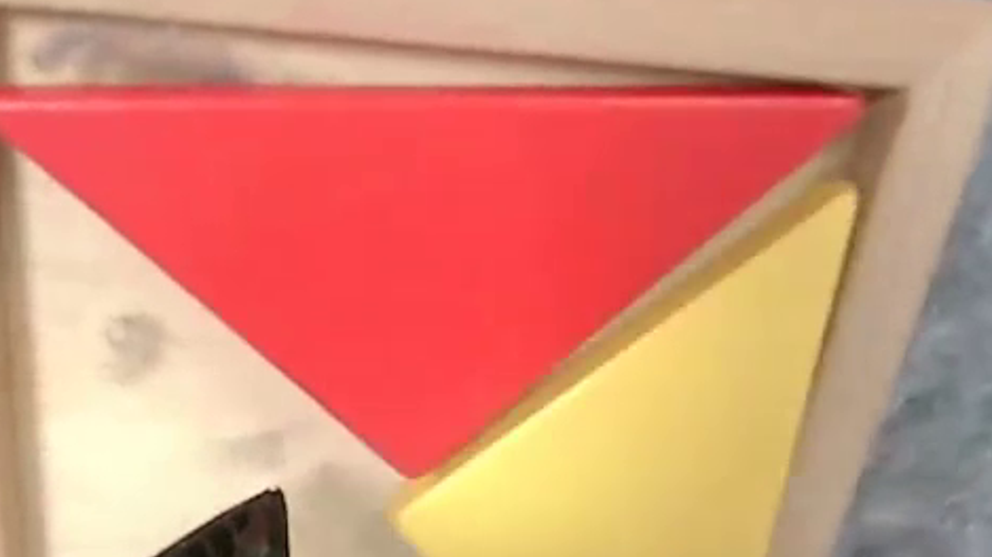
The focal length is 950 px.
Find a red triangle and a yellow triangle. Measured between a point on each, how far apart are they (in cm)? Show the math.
Red triangle: at (411, 250), depth ≈ 11.5 cm
Yellow triangle: at (656, 505), depth ≈ 13.0 cm
Offset in the image plane ≈ 4.7 cm
Depth offset = 13.0 − 11.5 = 1.5 cm
Distance = √(offset in the image plane² + depth offset²) = √(4.7² + 1.5²) = 4.9 cm
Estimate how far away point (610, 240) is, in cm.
11.6
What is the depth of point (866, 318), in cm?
12.2
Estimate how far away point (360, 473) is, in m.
0.138
